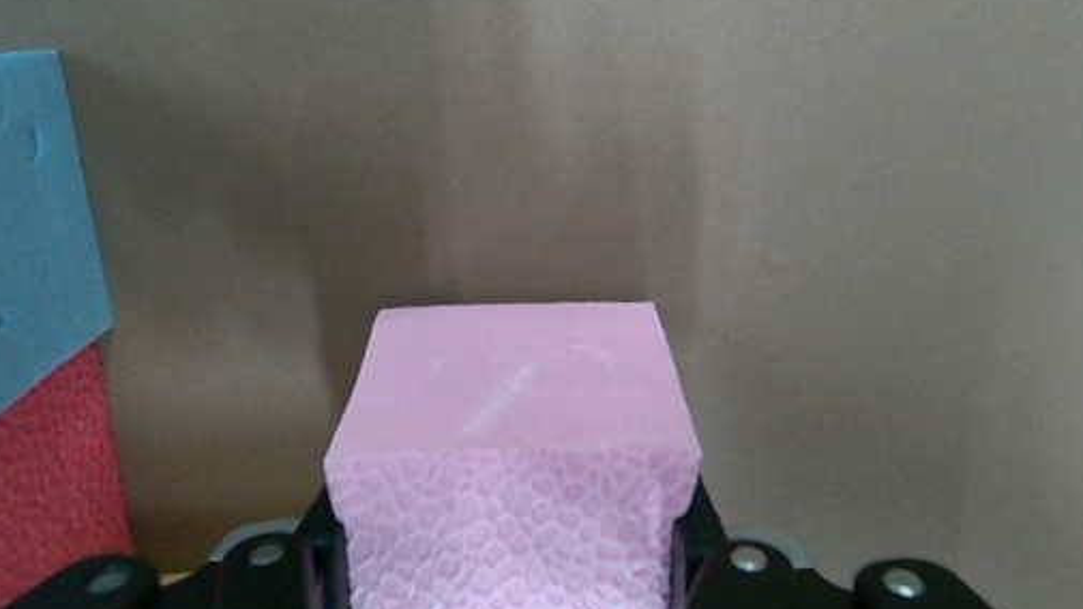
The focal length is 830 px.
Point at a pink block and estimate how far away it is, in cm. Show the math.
Location: (511, 464)
Opposite edges: (335, 504), (685, 504)
Size in pixels = 685 - 335 = 350 px
Physical size: about 5.3 cm
Depth = focal length * physical size / size in pixels = 830 * 5.3 / 350 = 12.6 cm
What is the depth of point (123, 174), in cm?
17.2
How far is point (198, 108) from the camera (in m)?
0.17
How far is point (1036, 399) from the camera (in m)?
0.20
